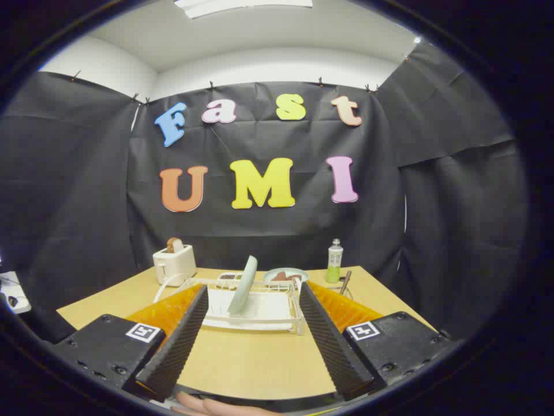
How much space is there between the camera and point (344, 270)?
850mm

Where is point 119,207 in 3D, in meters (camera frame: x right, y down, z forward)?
(-1.007, -0.015, 0.877)

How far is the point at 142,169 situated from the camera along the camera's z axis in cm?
96.5

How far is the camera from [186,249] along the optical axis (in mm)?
772

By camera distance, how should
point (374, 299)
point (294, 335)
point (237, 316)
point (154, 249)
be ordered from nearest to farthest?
point (294, 335) < point (237, 316) < point (374, 299) < point (154, 249)

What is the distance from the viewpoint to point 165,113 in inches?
39.07

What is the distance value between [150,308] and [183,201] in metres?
1.052

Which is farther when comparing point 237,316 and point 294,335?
point 237,316

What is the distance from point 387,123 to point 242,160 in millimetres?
1099

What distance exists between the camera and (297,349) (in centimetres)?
31.3

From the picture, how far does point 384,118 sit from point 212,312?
1.605 m

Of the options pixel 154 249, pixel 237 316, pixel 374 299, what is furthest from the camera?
pixel 154 249

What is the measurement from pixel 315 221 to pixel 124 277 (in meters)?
1.311

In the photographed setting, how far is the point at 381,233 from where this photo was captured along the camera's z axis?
40.46 inches

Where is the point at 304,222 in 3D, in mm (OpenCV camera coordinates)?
(159, 91, 1043)

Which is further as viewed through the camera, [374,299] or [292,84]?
[292,84]

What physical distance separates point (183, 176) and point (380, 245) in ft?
4.308

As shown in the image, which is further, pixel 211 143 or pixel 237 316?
pixel 211 143

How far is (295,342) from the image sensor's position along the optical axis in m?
0.343

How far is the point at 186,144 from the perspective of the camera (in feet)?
3.334

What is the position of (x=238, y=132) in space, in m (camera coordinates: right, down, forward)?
(-0.226, -0.538, 1.038)

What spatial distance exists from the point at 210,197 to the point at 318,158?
2.252ft

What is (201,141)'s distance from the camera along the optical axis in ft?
3.348
